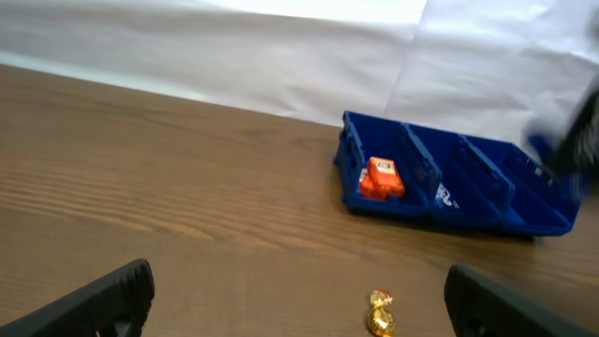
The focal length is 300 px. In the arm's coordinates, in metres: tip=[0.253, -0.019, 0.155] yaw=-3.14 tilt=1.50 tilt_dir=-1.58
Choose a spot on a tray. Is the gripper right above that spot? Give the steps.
Tray: pixel (374, 200)
Spot straight below the gripper: below the image
Offset right in the image ≈ 0.114 m
Offset up in the image ≈ 0.246 m
Image right, in the arm's axes = (cos(yaw), sin(yaw)) = (cos(-3.14), sin(-3.14)) = (-1.000, -0.002)
Image up, in the arm's axes = (-sin(yaw), cos(yaw)) = (0.002, -1.000)
Move = offset right × image right + offset up × image up = 0.114 × (-1.000, -0.002) + 0.246 × (0.002, -1.000) = (-0.114, -0.246) m
Goal = tip + move = (0.253, -0.019) + (-0.114, -0.246) = (0.139, -0.265) m
Distance to move = √((-0.114)² + (-0.246)²) = 0.271 m
Lined up (within 0.02 m)? 0.271 ≥ 0.02, so no
